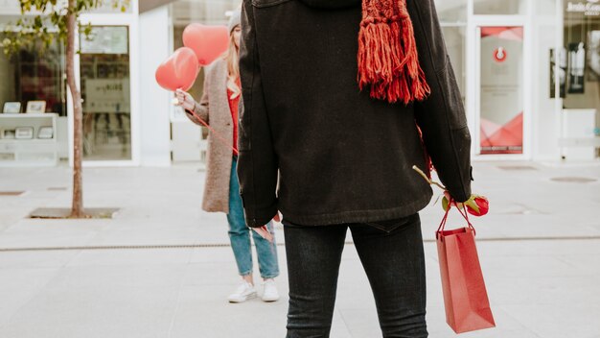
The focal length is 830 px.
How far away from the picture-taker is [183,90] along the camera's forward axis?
5.04 m

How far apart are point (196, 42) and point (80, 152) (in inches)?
155

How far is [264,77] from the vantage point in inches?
96.5

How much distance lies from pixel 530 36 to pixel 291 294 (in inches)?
550

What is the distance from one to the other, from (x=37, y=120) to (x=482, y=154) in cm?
822

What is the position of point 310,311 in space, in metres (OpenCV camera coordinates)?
(0.03, 0.42, 2.47)

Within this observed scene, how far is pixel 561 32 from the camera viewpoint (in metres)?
15.3

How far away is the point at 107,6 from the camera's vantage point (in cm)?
1448

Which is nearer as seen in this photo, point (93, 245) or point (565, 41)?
point (93, 245)

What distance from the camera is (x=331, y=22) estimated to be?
2398 mm

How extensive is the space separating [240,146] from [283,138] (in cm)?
16

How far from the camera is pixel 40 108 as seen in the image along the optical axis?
49.2ft

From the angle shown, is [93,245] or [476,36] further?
[476,36]

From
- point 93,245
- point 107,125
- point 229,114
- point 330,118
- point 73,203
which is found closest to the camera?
point 330,118

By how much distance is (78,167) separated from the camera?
9.06 metres

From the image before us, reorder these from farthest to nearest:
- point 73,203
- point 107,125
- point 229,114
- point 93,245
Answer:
point 107,125 → point 73,203 → point 93,245 → point 229,114

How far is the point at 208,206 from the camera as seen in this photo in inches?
199

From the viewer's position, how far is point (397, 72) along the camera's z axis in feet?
7.84

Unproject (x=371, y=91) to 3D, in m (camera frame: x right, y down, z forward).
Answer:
(0.20, -0.22, 2.38)

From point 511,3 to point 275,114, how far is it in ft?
45.9

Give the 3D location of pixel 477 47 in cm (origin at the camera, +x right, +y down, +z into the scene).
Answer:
(334, -228, 1559)

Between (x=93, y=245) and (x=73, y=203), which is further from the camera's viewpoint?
(x=73, y=203)

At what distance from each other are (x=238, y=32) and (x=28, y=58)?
11210mm
